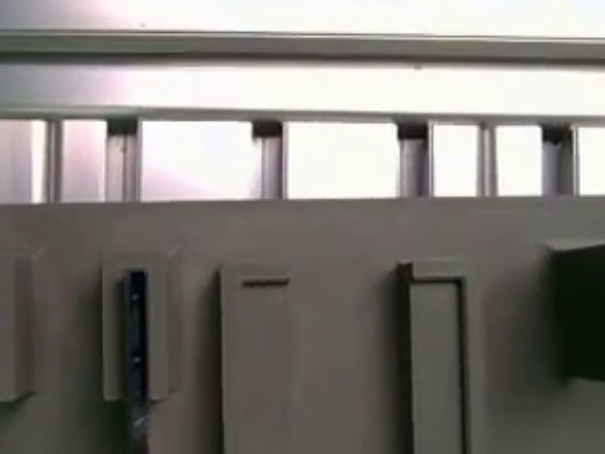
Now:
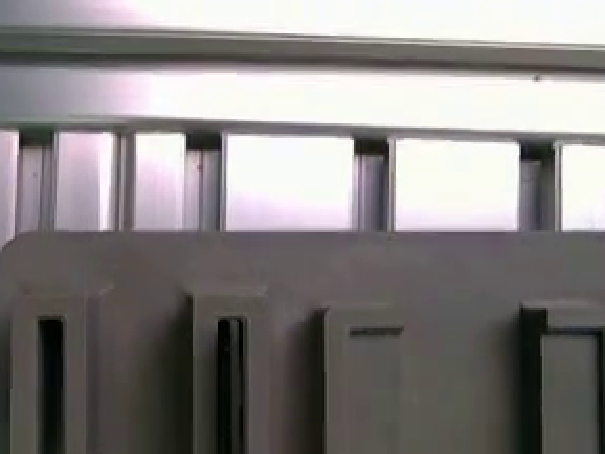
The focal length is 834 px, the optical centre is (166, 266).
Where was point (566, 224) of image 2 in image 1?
[437, 192]
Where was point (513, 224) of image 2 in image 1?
[393, 193]
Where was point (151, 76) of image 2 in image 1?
[78, 71]
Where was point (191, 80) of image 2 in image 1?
[111, 73]
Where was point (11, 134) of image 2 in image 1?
out of view
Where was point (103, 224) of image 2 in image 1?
[36, 198]
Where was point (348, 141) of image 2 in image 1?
[247, 124]
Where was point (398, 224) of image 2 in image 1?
[291, 194]
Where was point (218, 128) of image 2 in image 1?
[135, 115]
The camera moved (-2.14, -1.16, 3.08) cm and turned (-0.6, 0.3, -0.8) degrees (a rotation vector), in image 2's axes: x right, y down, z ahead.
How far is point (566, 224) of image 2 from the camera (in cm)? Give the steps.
Match in image 1: (437, 192)
Lens distortion: small
With the camera's turn undone = (437, 192) rotated by (0.6, -0.3, 0.8) degrees = (434, 187)
Shift in x = 434 - 566 = -132 px
Pixels from centre = 434 - 166 = 268 px
Depth = (focal length × move right - pixels from centre × move ahead) / shift = (834 × (-2.14) - 268 × 3.08) / (-132) = (-1784.76 - 825.44) / (-132) = -2610.2 / (-132) = 19.8 cm
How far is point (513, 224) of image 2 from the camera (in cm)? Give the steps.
Match in image 1: (393, 193)
Lens distortion: small
With the camera's turn undone = (393, 193) rotated by (0.6, -0.3, 0.8) degrees = (390, 187)
Shift in x = 390 - 513 = -123 px
Pixels from centre = 390 - 166 = 224 px
Depth = (focal length × move right - pixels from centre × move ahead) / shift = (834 × (-2.14) - 224 × 3.08) / (-123) = (-1784.76 - 689.92) / (-123) = -2474.68 / (-123) = 20.1 cm
